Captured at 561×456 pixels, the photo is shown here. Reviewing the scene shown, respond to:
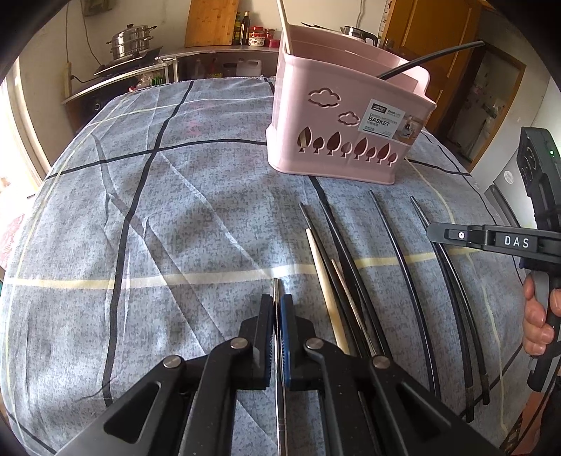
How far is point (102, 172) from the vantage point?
0.553 feet

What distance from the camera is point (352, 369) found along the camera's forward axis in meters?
0.067

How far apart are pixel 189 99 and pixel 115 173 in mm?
206

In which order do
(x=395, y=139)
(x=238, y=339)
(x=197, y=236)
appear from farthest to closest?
(x=395, y=139) > (x=197, y=236) > (x=238, y=339)

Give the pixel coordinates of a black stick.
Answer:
(431, 58)

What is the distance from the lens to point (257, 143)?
215mm

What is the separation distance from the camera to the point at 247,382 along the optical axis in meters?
0.066

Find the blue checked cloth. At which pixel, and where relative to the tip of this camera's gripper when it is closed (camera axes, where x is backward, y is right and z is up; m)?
(196,224), offset (-0.017, -0.058, 0.050)

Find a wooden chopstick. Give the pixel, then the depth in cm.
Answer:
(324,276), 13.9 cm

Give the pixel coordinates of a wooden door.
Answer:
(420, 31)

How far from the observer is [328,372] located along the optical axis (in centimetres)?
6.2

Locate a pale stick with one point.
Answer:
(284, 25)

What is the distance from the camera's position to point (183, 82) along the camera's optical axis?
33.4 cm

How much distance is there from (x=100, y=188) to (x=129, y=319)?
5.73 inches

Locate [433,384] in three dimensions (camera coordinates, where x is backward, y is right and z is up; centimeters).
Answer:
(-10.2, 11.5, -10.3)

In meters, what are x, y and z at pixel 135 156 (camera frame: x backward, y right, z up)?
(-0.186, -0.159, 0.099)

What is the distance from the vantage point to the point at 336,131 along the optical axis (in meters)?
0.164

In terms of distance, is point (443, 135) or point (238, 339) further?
point (443, 135)

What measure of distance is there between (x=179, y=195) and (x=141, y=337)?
112 millimetres

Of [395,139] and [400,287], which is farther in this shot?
[395,139]

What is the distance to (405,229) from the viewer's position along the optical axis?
177 mm

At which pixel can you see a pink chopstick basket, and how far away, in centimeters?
[350,116], 14.9 centimeters

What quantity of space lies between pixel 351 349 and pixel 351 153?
0.550ft
